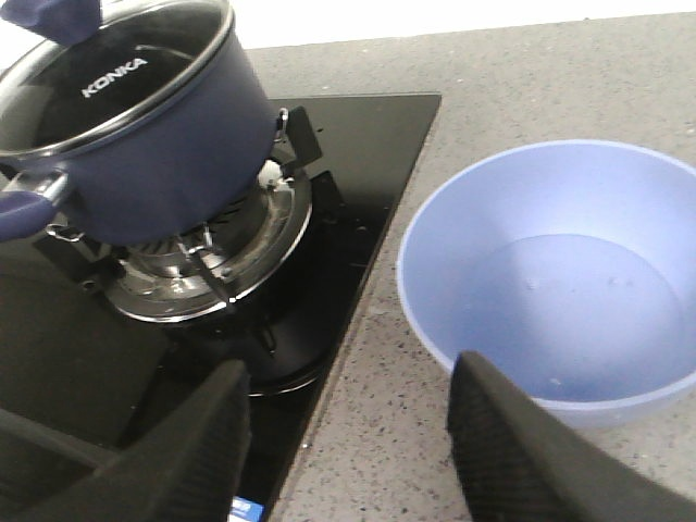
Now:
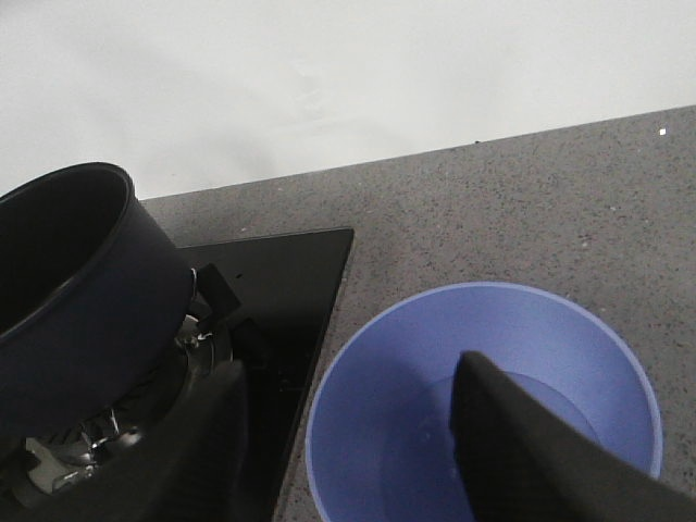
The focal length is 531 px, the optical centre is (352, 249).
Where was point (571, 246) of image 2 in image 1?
[676, 131]
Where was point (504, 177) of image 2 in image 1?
[612, 57]
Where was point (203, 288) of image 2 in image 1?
[291, 131]
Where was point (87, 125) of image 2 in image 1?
out of view
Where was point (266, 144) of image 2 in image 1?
out of view
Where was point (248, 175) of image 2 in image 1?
[333, 34]
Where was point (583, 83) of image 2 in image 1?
out of view
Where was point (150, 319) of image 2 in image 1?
[248, 143]
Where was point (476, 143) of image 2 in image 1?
[586, 19]
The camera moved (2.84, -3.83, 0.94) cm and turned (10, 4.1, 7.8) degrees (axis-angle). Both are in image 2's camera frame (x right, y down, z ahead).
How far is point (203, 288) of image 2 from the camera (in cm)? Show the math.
In image 1: (291, 131)
Lens distortion: small
Without the rotation = (291, 131) rotated by (-10, -4.1, -7.8) degrees = (245, 236)
Disparity in y = 236 − 288 = -52 px
Pixels from centre = 236 − 249 = -13 px
Depth = (focal length × move down − pixels from centre × move ahead) ÷ disparity = (531 × (-3.83) − (-13) × 0.94) ÷ (-52) = (-2033.73 − (-12.22)) ÷ (-52) = -2021.51 ÷ (-52) = 38.9 cm
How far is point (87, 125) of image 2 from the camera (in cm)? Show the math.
In image 1: out of view, so can't triangulate
Depth ≈ 58.6 cm
